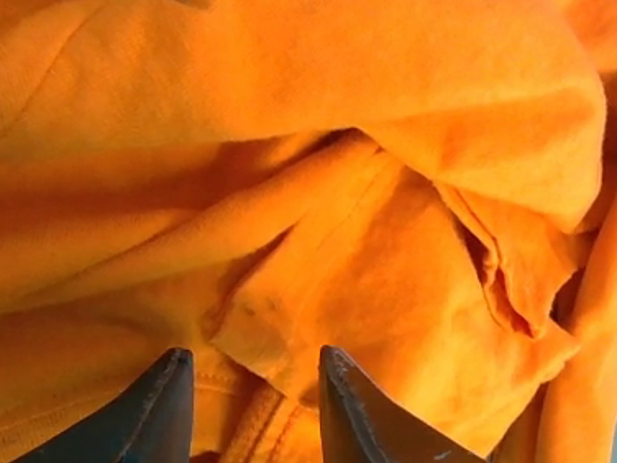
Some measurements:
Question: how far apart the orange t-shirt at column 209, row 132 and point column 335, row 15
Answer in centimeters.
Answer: 3.2 centimeters

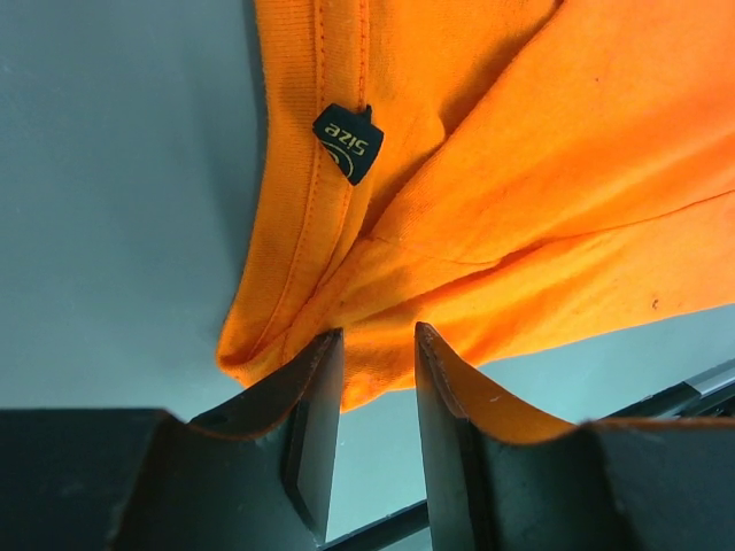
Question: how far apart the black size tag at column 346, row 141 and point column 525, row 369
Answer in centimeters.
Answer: 17.7 centimeters

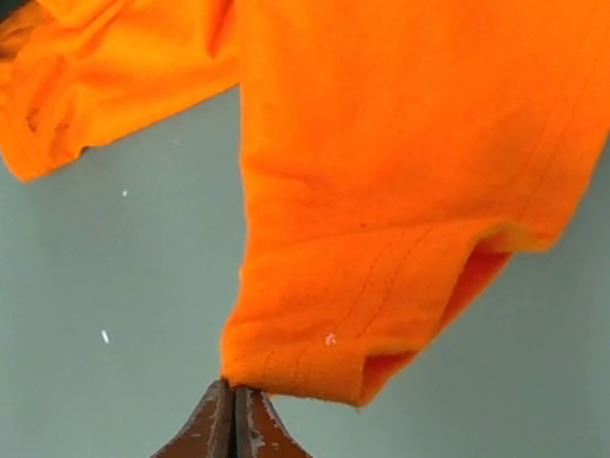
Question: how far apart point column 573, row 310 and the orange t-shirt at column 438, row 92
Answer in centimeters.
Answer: 9.4 centimeters

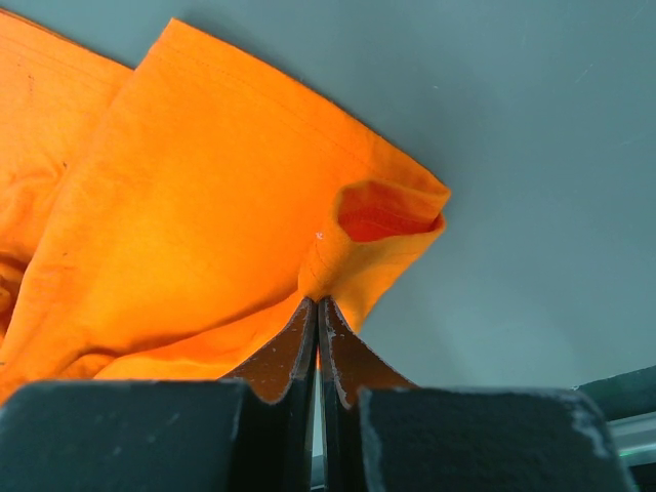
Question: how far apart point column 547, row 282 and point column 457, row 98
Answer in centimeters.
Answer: 9.2 centimeters

